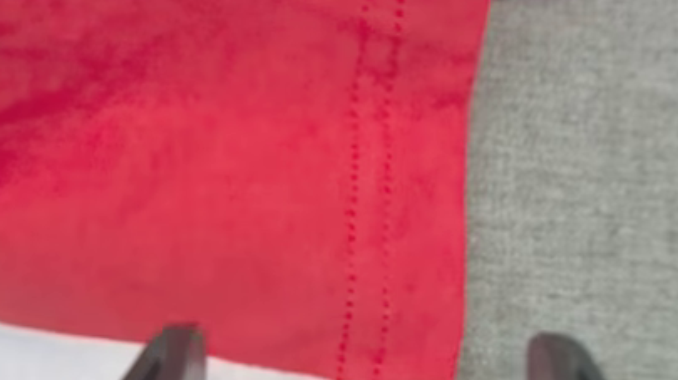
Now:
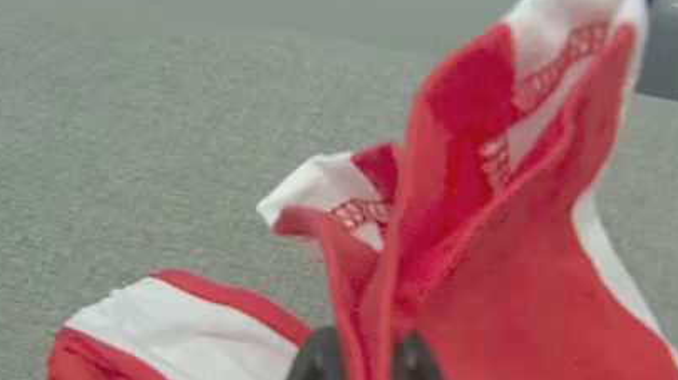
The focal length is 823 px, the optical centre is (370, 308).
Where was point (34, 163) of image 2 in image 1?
out of view
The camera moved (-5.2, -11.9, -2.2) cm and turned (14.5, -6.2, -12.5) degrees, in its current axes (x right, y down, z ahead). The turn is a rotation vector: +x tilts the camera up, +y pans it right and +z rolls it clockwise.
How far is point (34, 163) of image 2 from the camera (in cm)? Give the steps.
Match in image 1: out of view, so can't triangulate
Depth by eye ≈ 31.4 cm
